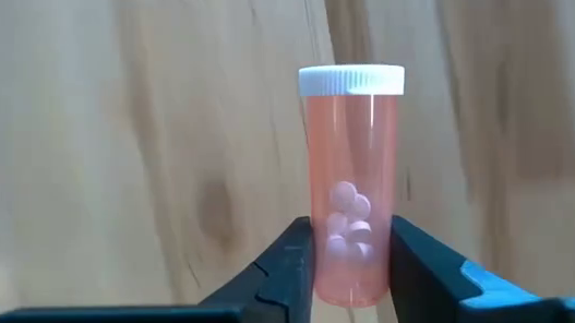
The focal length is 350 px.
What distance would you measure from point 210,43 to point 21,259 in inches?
5.90

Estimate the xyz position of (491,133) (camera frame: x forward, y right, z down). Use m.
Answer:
(0.135, 0.082, -0.011)

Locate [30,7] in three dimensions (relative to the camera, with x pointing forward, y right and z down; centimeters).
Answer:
(18.9, -12.8, -7.7)

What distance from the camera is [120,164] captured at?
0.178 m

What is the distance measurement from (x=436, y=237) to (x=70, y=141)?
0.180 m

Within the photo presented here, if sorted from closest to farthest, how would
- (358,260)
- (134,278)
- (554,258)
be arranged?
(358,260)
(554,258)
(134,278)

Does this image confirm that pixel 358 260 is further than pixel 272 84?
No

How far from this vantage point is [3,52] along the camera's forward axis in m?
0.194

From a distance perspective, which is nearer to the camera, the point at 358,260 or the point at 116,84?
the point at 358,260

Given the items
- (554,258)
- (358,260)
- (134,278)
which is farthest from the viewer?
(134,278)

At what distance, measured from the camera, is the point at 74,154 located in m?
0.184

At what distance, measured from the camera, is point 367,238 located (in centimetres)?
9.0

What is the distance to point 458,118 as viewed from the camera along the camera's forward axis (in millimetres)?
138

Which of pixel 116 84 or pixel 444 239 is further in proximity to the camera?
pixel 116 84

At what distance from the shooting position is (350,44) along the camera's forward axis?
0.149 m

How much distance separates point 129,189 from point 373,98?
0.137m

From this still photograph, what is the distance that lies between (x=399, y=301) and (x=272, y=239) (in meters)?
0.082

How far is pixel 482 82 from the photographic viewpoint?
0.136 m

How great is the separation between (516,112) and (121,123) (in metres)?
0.176

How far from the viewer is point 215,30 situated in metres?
0.164

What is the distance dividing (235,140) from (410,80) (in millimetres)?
81

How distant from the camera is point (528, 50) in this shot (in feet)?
0.430

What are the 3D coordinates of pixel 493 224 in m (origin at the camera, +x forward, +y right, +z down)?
(0.135, 0.084, 0.025)
